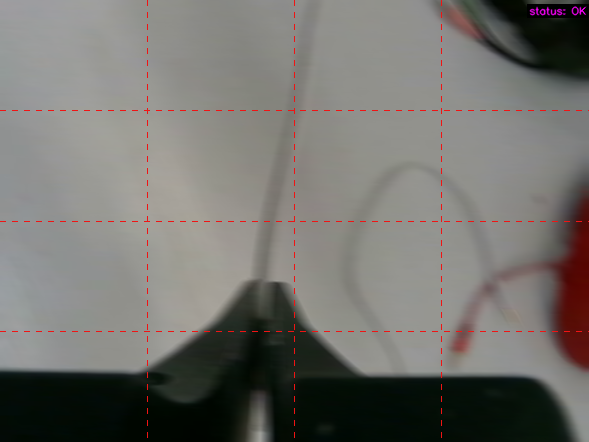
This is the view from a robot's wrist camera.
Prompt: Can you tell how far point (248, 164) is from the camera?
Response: About 0.292 m from the camera.

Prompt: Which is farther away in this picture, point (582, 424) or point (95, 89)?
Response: point (582, 424)

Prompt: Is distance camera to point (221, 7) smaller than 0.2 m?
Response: no

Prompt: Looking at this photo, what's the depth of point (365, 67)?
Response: It's 0.323 m away.

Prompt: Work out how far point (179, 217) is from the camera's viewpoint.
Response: Maybe 0.276 m.

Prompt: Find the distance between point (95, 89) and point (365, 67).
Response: Around 0.172 m, point to point.

